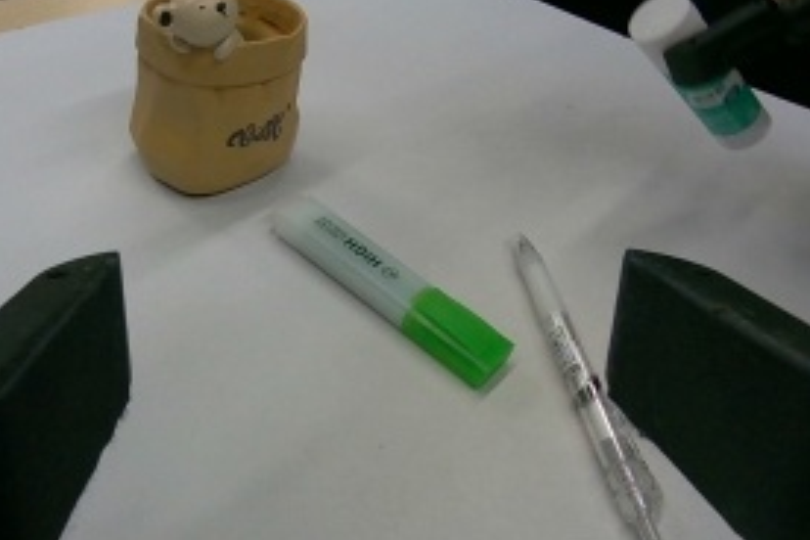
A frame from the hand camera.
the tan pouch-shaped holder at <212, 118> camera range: 0.285 m
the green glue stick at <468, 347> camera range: 0.247 m
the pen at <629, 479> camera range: 0.219 m
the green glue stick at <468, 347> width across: 0.023 m
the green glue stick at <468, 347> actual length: 0.120 m
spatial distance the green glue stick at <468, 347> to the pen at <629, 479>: 0.070 m
